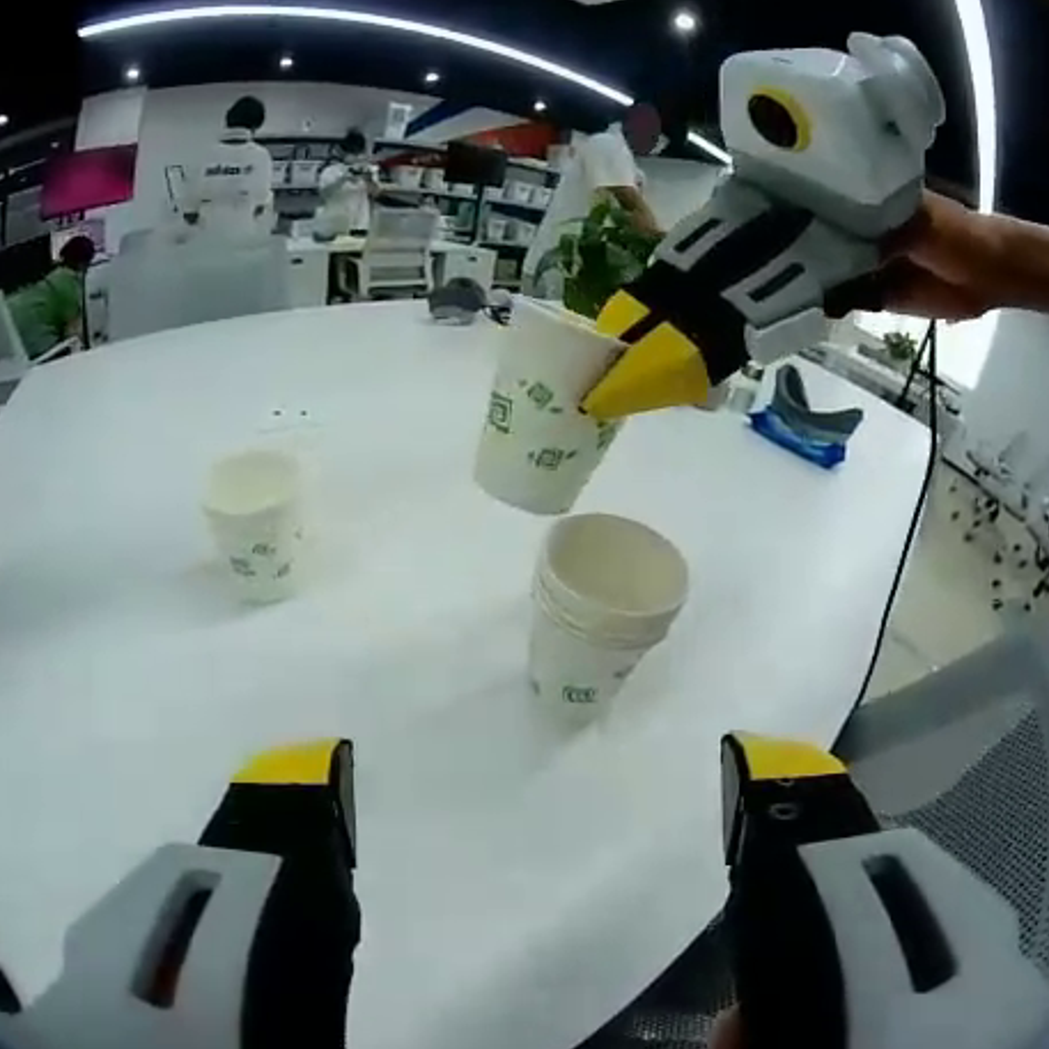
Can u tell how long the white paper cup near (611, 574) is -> 0.110 m
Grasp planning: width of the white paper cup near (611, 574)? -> 0.065 m
